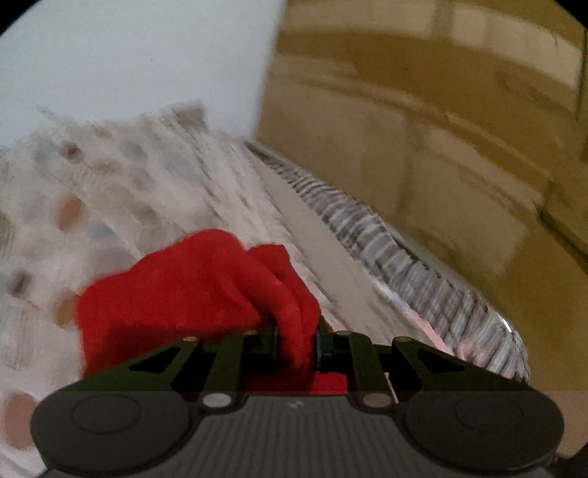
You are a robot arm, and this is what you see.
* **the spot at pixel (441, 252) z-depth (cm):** 69
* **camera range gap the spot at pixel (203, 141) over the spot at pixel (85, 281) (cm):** 31
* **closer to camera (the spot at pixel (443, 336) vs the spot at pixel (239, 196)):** spot at pixel (443, 336)
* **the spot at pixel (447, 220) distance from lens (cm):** 66
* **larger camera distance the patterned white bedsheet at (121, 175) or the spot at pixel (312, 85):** spot at pixel (312, 85)
